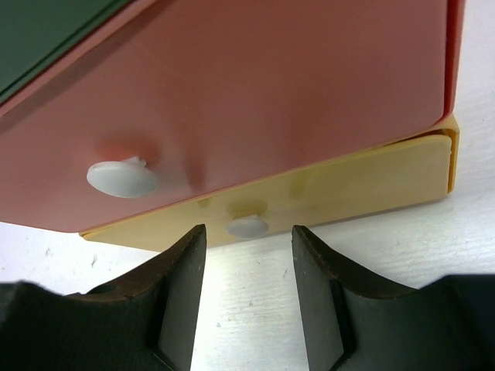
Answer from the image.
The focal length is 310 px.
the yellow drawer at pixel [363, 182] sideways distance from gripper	5 cm to the right
